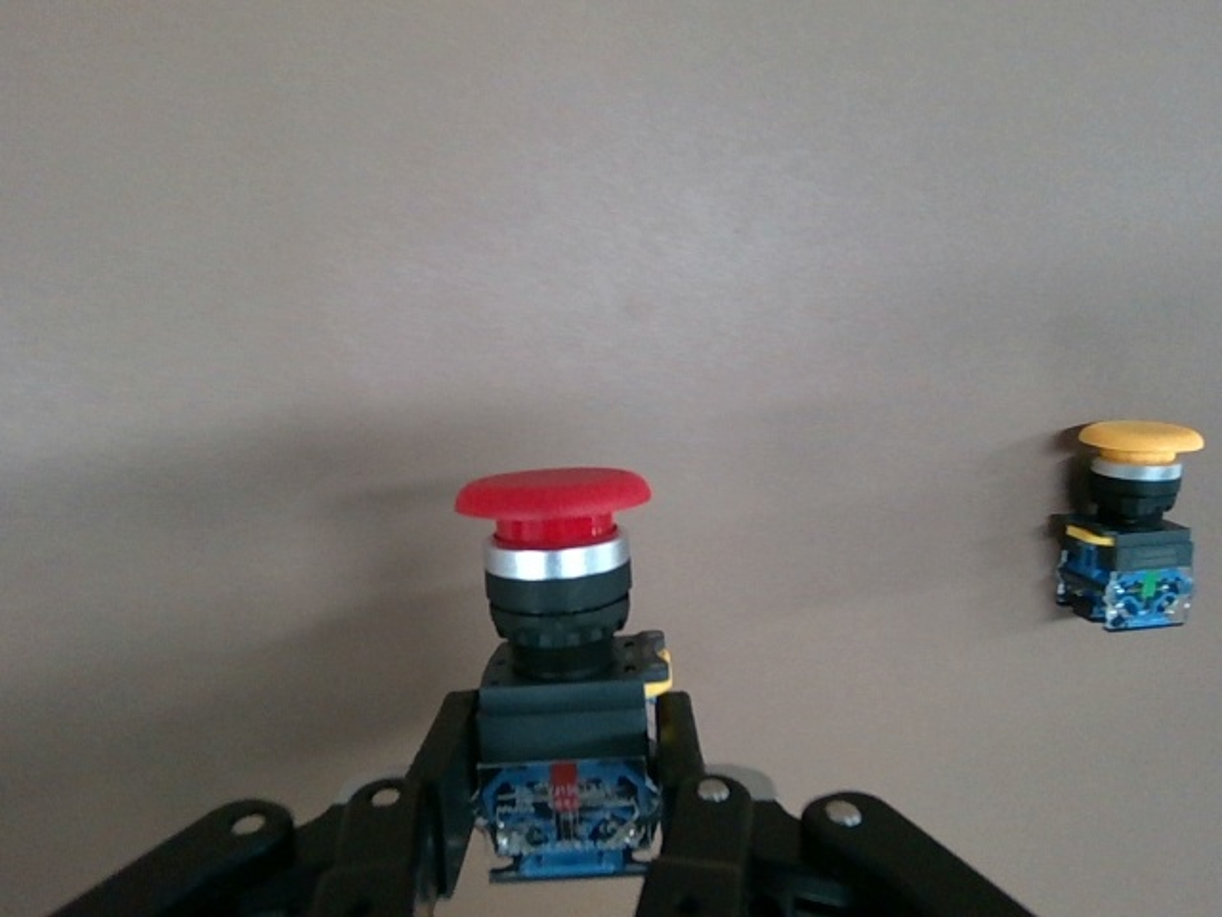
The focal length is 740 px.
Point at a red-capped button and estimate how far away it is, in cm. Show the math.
Location: (545, 507)
Endpoints: (455, 509), (625, 509)
Size in pixels = 625 − 455 = 170 px
Actual size ≈ 3.3 cm
Depth = focal length × actual size ÷ size in pixels = 740 × 3.3 ÷ 170 = 14.4 cm
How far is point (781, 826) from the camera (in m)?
0.114
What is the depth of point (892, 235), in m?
0.276
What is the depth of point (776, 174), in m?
0.266
